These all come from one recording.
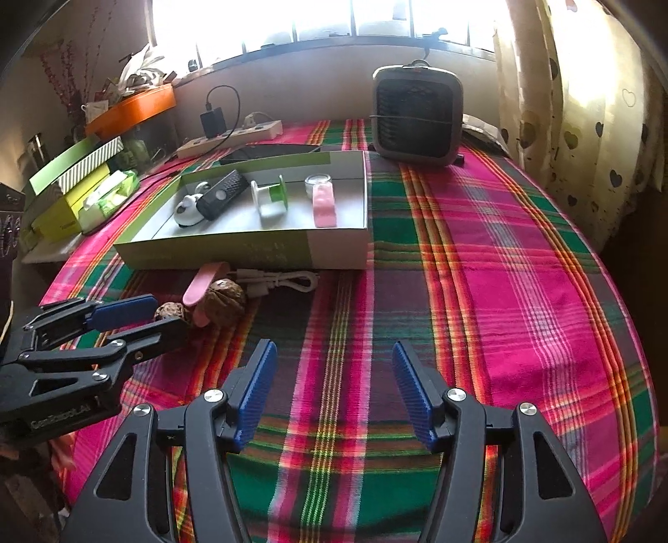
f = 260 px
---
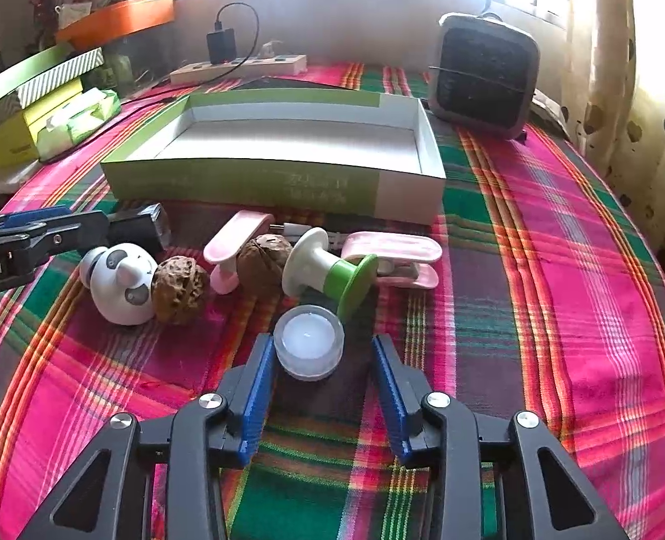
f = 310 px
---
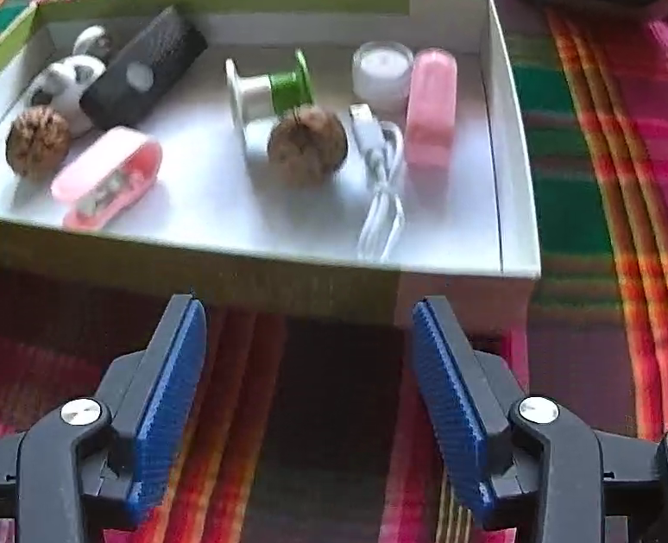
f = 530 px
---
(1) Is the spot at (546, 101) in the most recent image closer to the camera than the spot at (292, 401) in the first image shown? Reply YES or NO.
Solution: NO
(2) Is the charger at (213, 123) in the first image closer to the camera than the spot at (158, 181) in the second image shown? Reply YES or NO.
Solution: NO
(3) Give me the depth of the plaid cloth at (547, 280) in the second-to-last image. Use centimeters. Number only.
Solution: 15.7
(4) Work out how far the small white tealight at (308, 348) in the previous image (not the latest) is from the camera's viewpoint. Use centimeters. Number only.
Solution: 11.1
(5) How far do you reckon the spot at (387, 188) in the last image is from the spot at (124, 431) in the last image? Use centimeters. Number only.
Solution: 13.0
